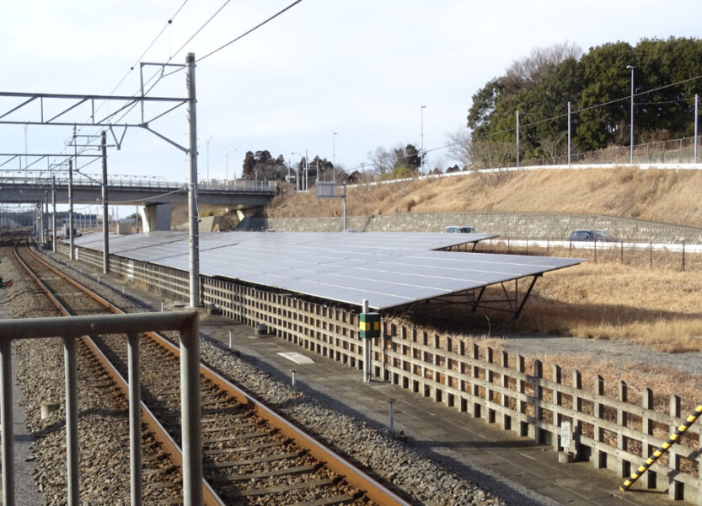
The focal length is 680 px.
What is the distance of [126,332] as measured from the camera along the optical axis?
2953mm

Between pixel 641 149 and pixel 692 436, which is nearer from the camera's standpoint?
pixel 692 436

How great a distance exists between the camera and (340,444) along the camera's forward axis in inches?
332

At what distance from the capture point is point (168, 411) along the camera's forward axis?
392 inches

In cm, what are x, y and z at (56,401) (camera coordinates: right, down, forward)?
(-445, 225, 1026)

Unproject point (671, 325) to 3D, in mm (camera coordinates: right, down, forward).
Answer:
(8901, 2003, 18844)

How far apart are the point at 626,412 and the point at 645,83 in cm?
6511

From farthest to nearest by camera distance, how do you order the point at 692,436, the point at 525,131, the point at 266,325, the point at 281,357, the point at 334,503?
1. the point at 525,131
2. the point at 266,325
3. the point at 281,357
4. the point at 692,436
5. the point at 334,503

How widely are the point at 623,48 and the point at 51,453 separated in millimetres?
69020

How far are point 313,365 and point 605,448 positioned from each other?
7128 mm

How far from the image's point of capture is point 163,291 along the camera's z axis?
96.2 ft

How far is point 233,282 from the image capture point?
2450 cm

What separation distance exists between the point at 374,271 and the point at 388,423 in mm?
9542

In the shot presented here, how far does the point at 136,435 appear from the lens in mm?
3094

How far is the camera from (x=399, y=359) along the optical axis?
12008mm

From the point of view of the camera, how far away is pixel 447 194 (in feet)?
230

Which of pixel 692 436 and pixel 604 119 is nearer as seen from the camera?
pixel 692 436

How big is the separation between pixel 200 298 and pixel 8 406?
71.3 feet

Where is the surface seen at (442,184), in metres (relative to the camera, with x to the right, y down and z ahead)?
(10.01, -7.55, 74.56)

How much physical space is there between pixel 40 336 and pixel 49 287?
30441 millimetres

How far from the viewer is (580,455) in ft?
27.1

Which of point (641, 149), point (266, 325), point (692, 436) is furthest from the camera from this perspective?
point (641, 149)

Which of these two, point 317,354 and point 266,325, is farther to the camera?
point 266,325
